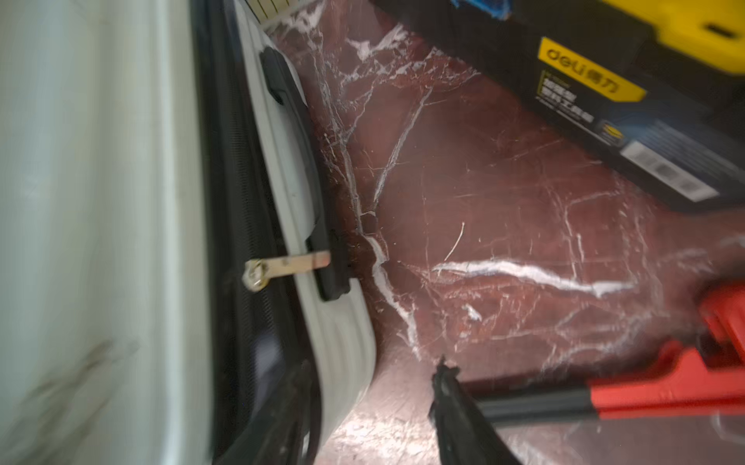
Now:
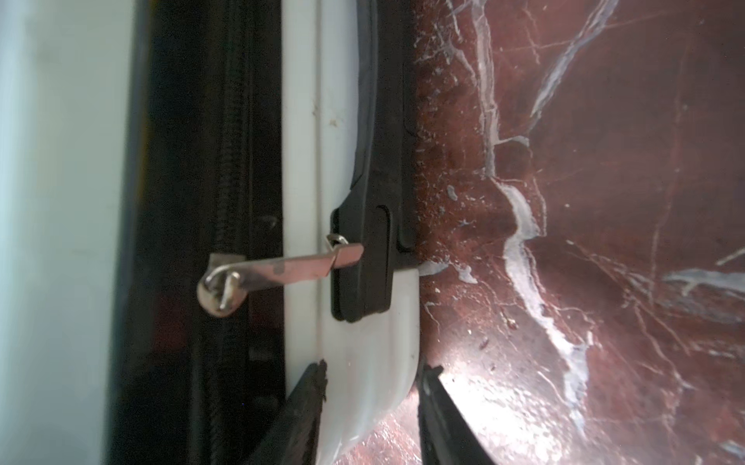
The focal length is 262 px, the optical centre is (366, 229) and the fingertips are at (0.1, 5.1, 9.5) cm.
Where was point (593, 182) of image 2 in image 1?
[402, 231]
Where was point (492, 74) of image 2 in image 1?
[354, 179]
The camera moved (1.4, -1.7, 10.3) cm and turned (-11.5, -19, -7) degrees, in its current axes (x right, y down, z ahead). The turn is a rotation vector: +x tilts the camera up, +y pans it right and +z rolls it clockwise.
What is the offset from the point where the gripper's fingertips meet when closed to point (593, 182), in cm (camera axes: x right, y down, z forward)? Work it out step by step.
In image 1: (402, 231)
Lens distortion: small
Corrected for the turn = (402, 231) rotated by (11.5, 19, 7) degrees = (503, 185)
Parallax in x = 503 - 593 = -90 px
Pixels from centre = 503 - 366 = 137 px
Depth = (focal length · move right - pixels from centre · move ahead) / parallax = (262 · 1.4 - 137 · 10.3) / (-90) = (366.8 - 1411.1) / (-90) = -1044.3 / (-90) = 11.6 cm
Right of the camera ≈ 10.1 cm
Down from the camera ≈ -1.9 cm
From the fingertips = (right, down, depth) - fingertips = (10.1, -1.9, 11.6) - (0.1, 5.1, 9.5) = (10.0, -7.0, 2.1) cm
Would closing now pinch that exact spot? no
